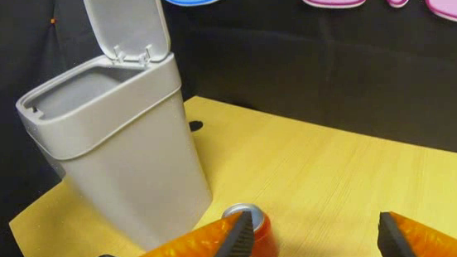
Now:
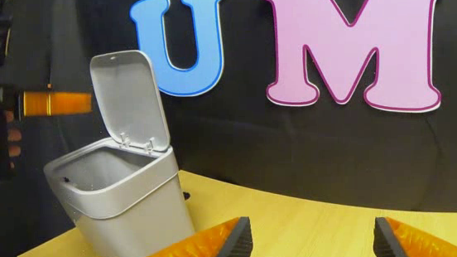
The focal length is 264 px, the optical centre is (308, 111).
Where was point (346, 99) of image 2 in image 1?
[403, 0]
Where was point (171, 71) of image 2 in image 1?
out of view
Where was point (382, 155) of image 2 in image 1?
[440, 80]
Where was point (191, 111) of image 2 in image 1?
[205, 22]
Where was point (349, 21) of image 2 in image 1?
out of view
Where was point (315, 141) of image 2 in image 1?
[358, 56]
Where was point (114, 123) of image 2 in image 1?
[107, 35]
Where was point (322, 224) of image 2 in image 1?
[357, 161]
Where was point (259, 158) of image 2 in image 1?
[286, 78]
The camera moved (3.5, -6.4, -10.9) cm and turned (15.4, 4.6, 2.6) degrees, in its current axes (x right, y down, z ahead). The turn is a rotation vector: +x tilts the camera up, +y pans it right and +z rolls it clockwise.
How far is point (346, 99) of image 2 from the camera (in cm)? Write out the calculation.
In image 1: (403, 0)
Lens distortion: too large to triangulate
Depth by eye ≈ 51.7 cm
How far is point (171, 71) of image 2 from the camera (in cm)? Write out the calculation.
In image 1: out of view, so can't triangulate
Depth by eye ≈ 63.3 cm
